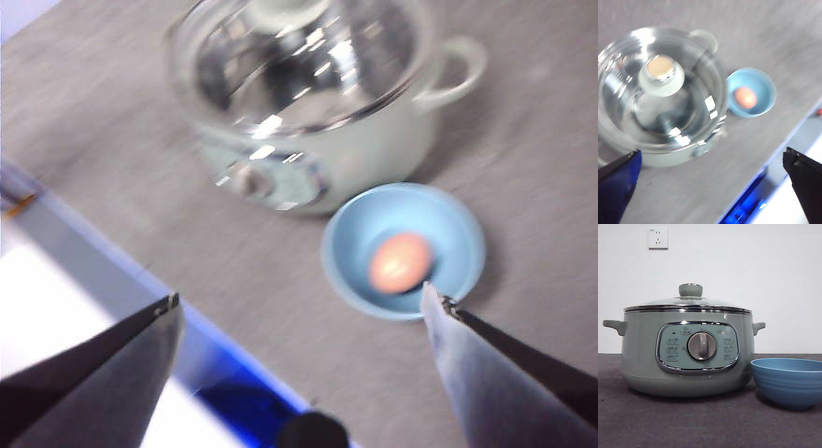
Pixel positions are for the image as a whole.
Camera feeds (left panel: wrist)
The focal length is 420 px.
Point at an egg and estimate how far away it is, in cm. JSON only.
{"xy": [401, 262], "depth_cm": 35.0}
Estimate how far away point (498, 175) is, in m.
0.413
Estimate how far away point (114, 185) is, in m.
0.501
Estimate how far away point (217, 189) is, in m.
0.472
